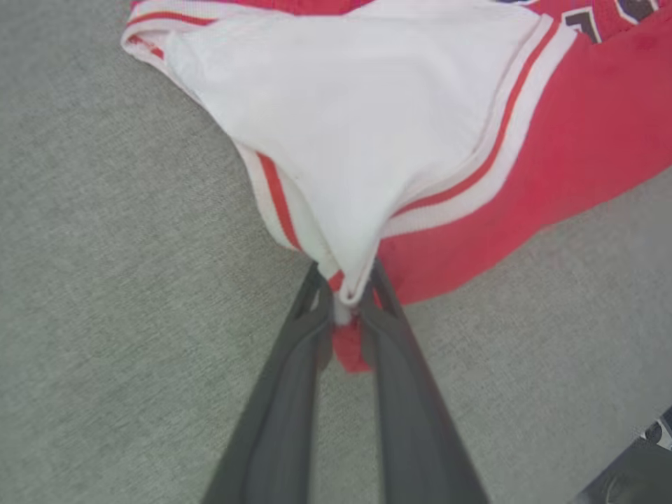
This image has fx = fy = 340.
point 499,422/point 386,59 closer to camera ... Point 386,59.
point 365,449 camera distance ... 6 inches.
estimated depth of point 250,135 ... 5 inches.
